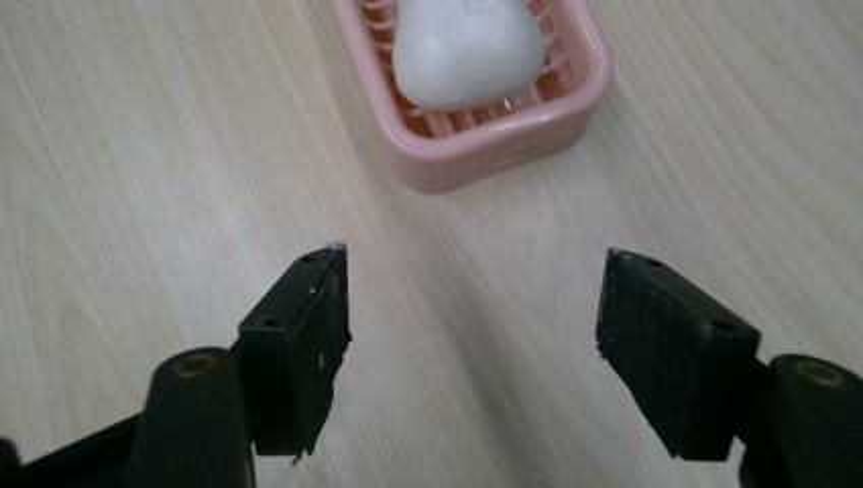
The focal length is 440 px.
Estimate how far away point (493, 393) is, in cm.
16.6
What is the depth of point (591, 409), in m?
0.165
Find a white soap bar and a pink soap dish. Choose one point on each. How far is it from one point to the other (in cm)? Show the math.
White soap bar: pixel (469, 51), depth ≈ 13.8 cm
Pink soap dish: pixel (450, 147), depth ≈ 14.8 cm
Offset across the image ≈ 2.9 cm
Depth offset = 14.8 - 13.8 = 1.0 cm
Straight-line distance = sqrt(offset across the image^2 + depth offset^2) = sqrt(2.9^2 + 1.0^2) = 3.1 cm
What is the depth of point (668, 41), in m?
0.189
